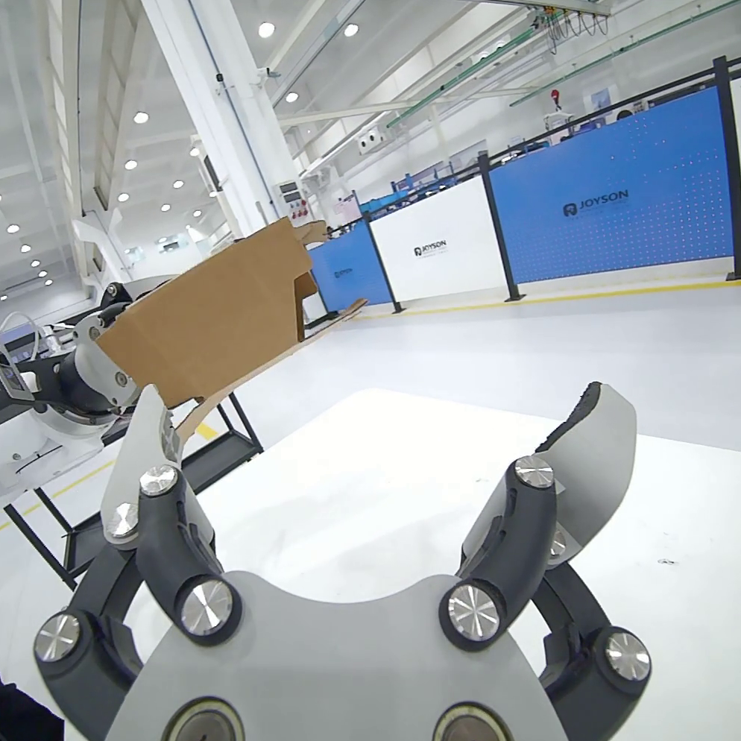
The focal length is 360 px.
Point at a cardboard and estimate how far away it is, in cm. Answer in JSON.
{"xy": [212, 327], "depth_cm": 23.5}
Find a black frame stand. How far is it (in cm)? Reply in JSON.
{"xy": [232, 448], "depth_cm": 149.6}
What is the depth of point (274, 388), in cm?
308.6
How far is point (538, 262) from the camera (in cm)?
267.1
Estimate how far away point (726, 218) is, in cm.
184.3
